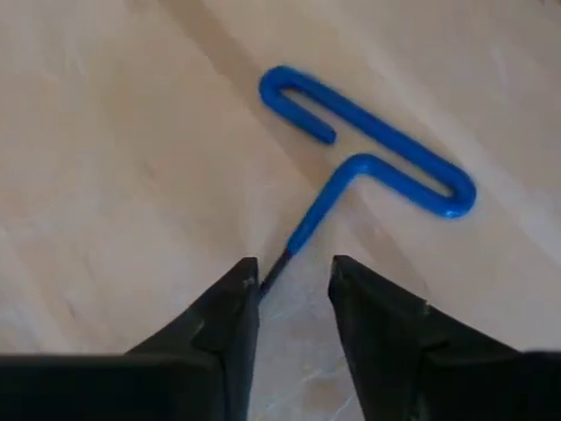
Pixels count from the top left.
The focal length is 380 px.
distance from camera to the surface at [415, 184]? 12.5 cm
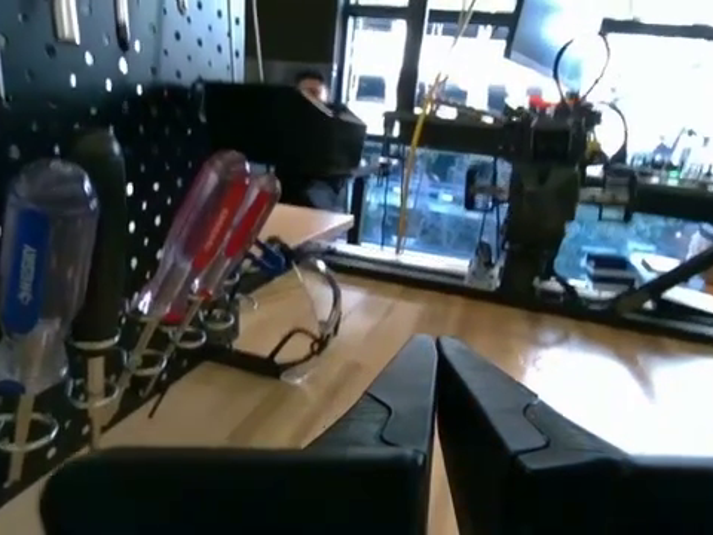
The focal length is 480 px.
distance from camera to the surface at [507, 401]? 7.0 cm
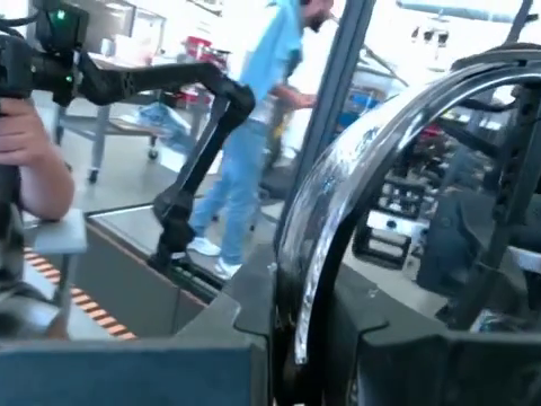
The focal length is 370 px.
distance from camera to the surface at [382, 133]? 8.2 cm
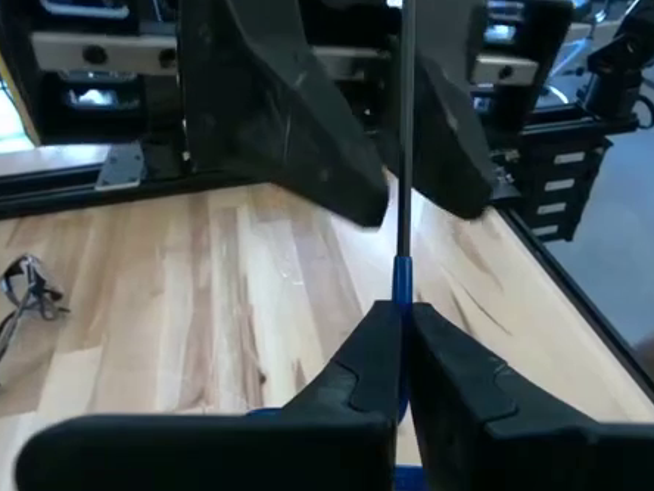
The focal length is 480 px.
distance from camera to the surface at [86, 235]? 53.3 cm
